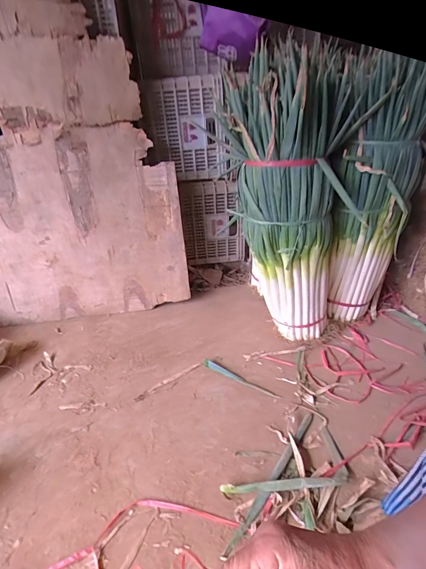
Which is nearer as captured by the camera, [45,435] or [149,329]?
[45,435]

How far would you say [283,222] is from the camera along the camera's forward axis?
97.1 centimetres

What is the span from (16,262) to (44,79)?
2.311ft

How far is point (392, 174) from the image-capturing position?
971 mm

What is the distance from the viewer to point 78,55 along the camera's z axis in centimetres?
110.6

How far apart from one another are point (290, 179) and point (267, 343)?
0.586 m

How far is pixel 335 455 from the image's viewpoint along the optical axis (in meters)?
0.809

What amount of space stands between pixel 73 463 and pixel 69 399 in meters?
0.240

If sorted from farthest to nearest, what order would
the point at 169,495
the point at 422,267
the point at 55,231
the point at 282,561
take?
the point at 55,231 > the point at 422,267 > the point at 169,495 > the point at 282,561

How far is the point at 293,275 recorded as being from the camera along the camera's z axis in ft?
3.439

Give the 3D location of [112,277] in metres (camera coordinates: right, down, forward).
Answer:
(-0.435, -0.030, 1.381)

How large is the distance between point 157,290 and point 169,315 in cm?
13.0

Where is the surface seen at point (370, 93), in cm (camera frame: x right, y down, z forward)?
(44.5, -54.0, 90.3)

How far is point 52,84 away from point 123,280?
758mm

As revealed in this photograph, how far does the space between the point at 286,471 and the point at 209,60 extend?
5.108ft

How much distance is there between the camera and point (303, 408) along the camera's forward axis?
931mm

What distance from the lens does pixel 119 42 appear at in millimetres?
1128

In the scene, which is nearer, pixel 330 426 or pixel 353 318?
pixel 330 426

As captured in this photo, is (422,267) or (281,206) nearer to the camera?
(281,206)

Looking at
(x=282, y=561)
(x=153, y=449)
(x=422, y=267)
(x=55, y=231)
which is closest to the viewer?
(x=282, y=561)

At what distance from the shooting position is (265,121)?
920 millimetres

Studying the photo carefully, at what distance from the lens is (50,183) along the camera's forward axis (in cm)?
123.5

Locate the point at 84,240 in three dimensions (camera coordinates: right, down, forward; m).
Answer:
(-0.530, -0.181, 1.317)
